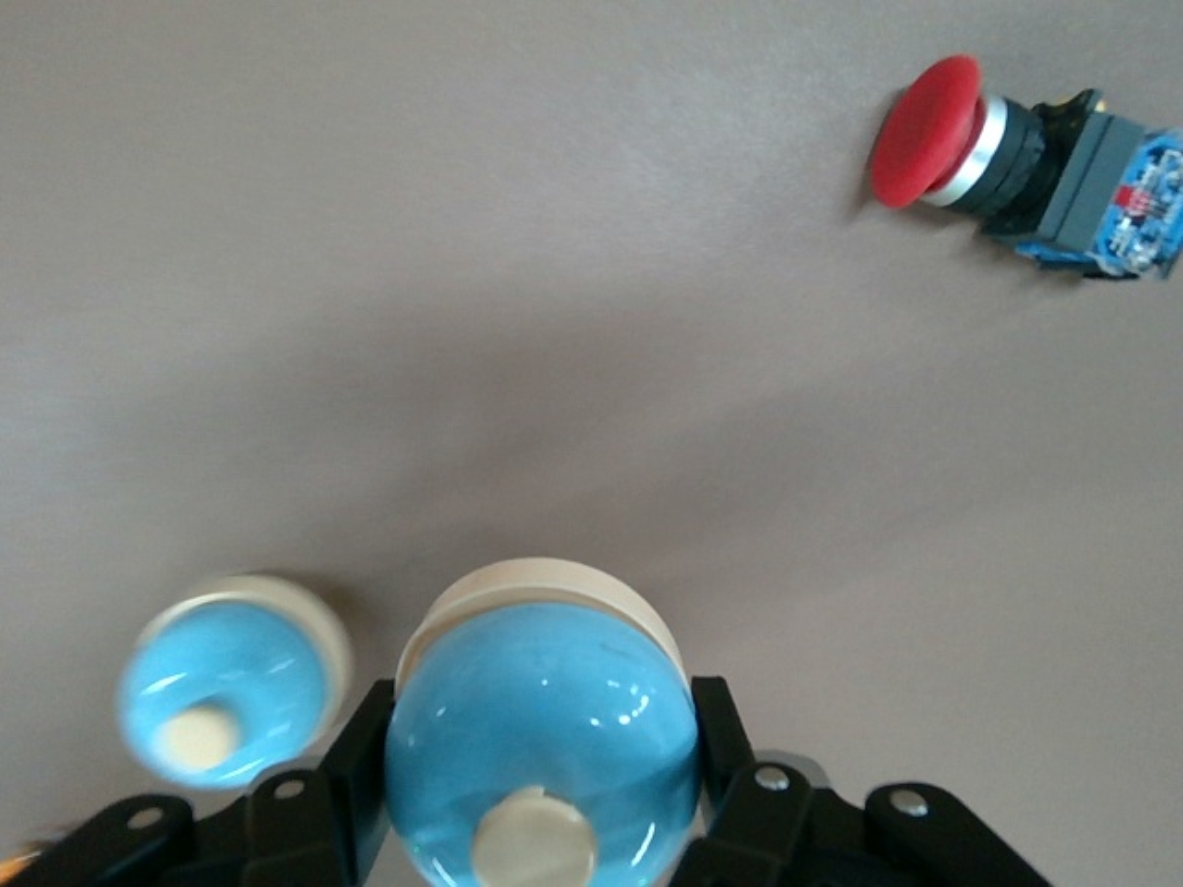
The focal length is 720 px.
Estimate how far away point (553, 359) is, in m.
0.21
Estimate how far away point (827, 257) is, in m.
0.21
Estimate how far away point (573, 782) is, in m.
0.11
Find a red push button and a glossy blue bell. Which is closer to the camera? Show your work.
Red push button: pixel (1015, 148), depth ≈ 17.2 cm
Glossy blue bell: pixel (538, 730), depth ≈ 11.3 cm
Comparison: 11.3 < 17.2
Answer: glossy blue bell
